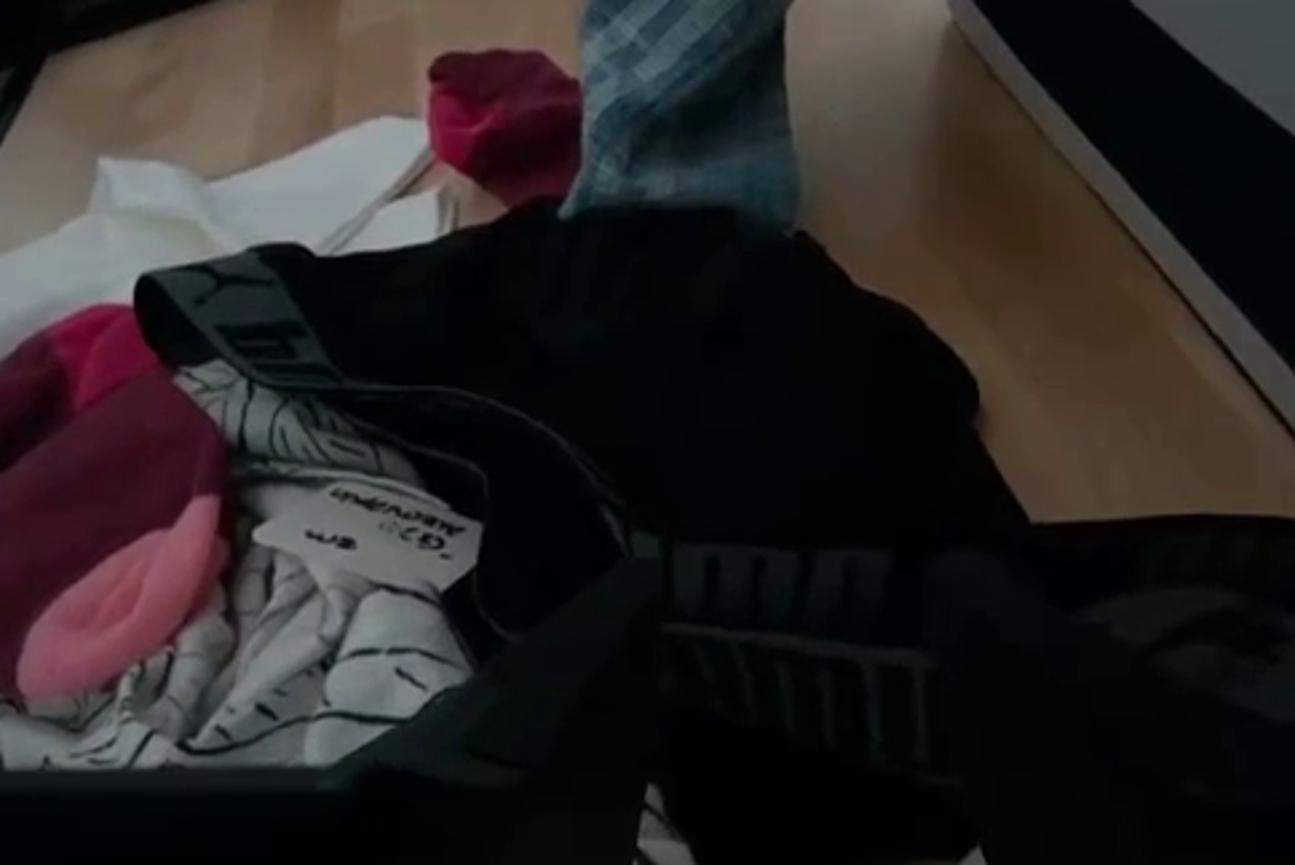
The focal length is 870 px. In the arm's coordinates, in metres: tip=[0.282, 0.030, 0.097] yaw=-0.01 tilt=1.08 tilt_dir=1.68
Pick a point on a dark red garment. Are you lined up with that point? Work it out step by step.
Dark red garment: at (501, 95)
Spot straight below the gripper: (833, 763)
Gap right in the image ≈ -0.105 m
Gap up in the image ≈ 0.268 m
Image right, in the arm's axes = (cos(yaw), sin(yaw)) = (cos(-0.01), sin(-0.01)) = (1.000, -0.010)
Image up, in the arm's axes = (-sin(yaw), cos(yaw)) = (0.010, 1.000)
Move = gap right × image right + gap up × image up = -0.105 × (1.000, -0.010) + 0.268 × (0.010, 1.000) = (-0.102, 0.269) m
Target = tip + move = (0.282, 0.030) + (-0.102, 0.269) = (0.180, 0.299) m
Length of the move = √((-0.102)² + 0.269²) = 0.288 m
Lined up (within 0.02 m)? 0.288 ≥ 0.02, so no
